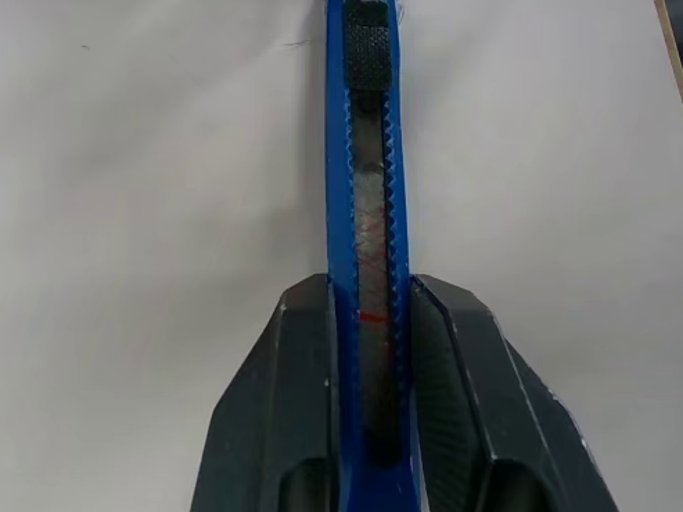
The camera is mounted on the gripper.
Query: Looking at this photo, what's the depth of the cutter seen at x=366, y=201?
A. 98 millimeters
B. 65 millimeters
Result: A.
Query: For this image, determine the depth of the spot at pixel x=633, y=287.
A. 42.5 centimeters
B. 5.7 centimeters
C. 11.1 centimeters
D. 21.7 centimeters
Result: C.
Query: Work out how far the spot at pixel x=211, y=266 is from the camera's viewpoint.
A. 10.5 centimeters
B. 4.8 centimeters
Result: A.
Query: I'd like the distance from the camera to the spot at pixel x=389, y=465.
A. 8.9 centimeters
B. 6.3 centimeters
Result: A.
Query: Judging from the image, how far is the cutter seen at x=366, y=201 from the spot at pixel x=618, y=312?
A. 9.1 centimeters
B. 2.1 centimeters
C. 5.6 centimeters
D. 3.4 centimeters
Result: C.
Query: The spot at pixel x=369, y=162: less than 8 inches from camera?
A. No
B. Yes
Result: B.
